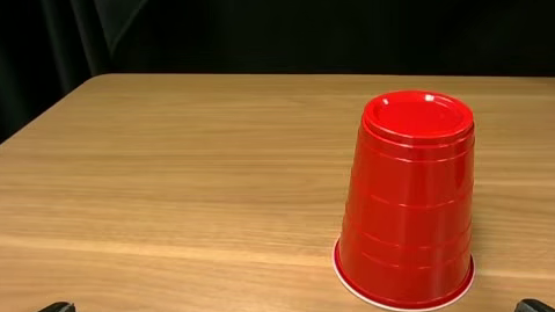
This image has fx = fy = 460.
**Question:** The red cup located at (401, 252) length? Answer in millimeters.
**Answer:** 133

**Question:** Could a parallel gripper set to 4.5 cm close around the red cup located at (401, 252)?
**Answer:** No

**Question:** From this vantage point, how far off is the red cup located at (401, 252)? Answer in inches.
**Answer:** 10.1

